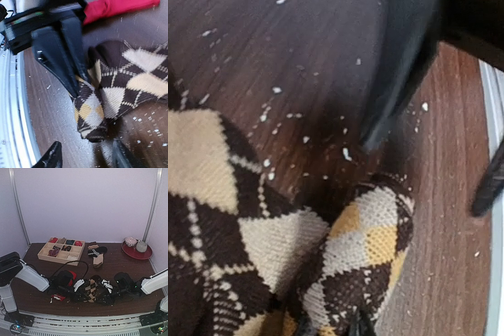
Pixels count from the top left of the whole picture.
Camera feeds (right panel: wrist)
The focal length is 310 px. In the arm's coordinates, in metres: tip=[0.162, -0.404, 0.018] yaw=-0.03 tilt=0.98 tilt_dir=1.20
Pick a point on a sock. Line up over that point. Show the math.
Sock: at (368, 241)
Spot straight below the gripper: (334, 323)
Error right in the image ≈ 0.002 m
Error up in the image ≈ 0.025 m
Image right, in the arm's axes = (cos(yaw), sin(yaw)) = (cos(-0.03), sin(-0.03)) = (1.000, -0.030)
Image up, in the arm's axes = (-sin(yaw), cos(yaw)) = (0.030, 1.000)
Move = error right × image right + error up × image up = 0.002 × (1.000, -0.030) + 0.025 × (0.030, 1.000) = (0.003, 0.025) m
New position = tip + move = (0.162, -0.404) + (0.003, 0.025) = (0.165, -0.379) m
Length of the move = √(0.003² + 0.025²) = 0.025 m
Already lined up (within 0.02 m)? 0.025 ≥ 0.02, so no
